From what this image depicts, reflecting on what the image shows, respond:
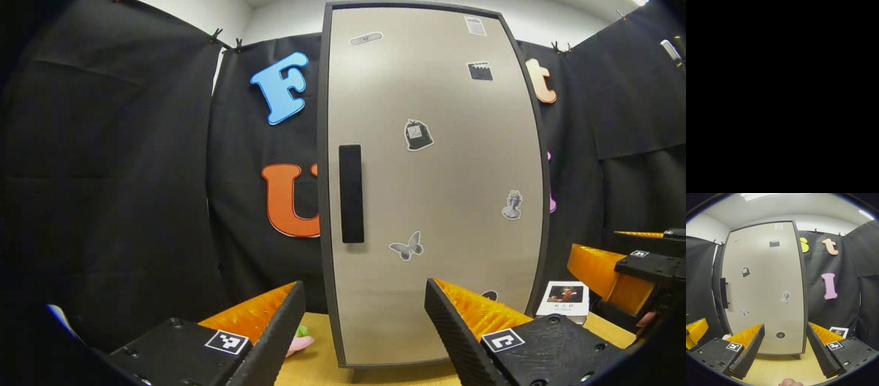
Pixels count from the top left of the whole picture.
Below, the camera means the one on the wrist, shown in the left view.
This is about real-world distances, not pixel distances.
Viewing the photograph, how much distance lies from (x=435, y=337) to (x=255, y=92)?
41.44 inches

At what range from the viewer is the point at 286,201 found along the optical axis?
809mm

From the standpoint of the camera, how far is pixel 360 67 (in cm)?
32.6

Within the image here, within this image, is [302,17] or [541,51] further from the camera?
[302,17]

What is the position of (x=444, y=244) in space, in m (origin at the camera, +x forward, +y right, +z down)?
(0.313, 0.142, 0.086)

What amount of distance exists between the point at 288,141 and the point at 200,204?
431 millimetres

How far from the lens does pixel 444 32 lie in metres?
0.304

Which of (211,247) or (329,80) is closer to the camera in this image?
(329,80)

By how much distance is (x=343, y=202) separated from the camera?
305 millimetres

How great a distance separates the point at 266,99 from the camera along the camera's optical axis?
857mm

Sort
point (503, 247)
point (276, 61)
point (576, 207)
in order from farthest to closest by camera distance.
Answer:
point (276, 61) → point (576, 207) → point (503, 247)

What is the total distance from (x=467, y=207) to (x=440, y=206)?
1.68 inches

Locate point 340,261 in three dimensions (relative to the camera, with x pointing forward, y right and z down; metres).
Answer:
(0.332, -0.006, 0.110)

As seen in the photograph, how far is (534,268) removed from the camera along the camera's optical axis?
288 millimetres

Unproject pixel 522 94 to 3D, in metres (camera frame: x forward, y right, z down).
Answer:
(0.286, 0.293, -0.182)

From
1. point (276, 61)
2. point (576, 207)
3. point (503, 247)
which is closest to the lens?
point (503, 247)

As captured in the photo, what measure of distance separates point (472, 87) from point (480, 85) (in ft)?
0.047

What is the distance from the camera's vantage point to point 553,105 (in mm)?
610

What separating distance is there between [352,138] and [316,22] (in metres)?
1.355

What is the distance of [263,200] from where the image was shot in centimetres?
82.9

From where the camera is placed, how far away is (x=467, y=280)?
308 millimetres

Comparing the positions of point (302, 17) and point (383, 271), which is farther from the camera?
point (302, 17)

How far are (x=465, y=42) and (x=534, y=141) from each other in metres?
0.226
